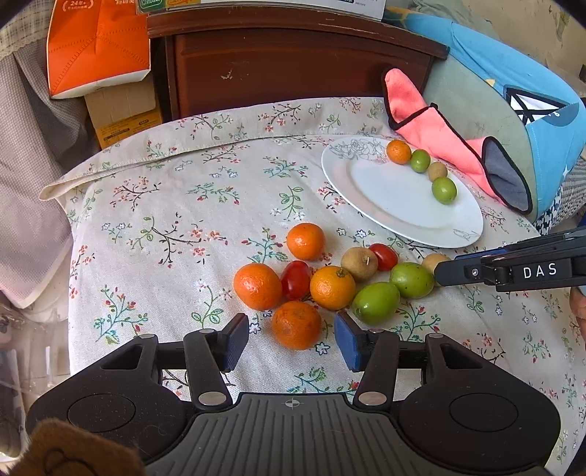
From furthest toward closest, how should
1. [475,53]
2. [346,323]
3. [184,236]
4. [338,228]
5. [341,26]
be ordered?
[475,53], [341,26], [338,228], [184,236], [346,323]

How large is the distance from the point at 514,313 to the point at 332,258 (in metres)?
0.198

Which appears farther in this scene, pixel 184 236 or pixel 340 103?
pixel 340 103

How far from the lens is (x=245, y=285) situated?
0.172 metres

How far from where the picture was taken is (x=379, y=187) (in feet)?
0.937

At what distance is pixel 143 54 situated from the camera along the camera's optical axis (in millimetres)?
270

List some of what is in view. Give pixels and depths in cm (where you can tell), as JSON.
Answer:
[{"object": "dark wooden cabinet", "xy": [293, 66], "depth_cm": 31.1}, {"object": "orange bag", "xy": [97, 48]}]

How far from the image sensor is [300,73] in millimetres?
323

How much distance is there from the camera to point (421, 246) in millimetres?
240

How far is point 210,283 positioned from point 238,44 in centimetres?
28.5

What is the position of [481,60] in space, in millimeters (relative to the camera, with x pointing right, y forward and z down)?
(318, 293, -327)

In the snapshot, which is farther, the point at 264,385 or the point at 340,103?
the point at 340,103

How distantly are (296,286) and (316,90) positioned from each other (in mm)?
316

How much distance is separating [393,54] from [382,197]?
0.932 feet

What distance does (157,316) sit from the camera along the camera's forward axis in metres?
0.173

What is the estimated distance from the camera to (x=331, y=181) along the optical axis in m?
0.258

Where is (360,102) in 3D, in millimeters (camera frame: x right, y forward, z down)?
(105, 374, -237)

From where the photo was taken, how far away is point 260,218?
243mm
